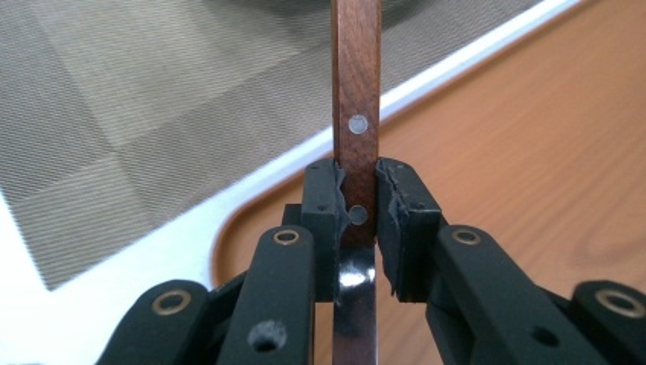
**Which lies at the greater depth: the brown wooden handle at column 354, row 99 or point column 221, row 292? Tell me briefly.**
The brown wooden handle at column 354, row 99 lies farther out.

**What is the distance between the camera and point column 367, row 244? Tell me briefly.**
Approximately 0.098m.

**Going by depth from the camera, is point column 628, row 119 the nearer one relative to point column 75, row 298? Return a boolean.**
False

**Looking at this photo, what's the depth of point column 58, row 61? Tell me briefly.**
It's roughly 0.192m from the lens.

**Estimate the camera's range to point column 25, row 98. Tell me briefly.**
Around 0.184m.

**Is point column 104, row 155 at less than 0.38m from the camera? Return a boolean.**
True

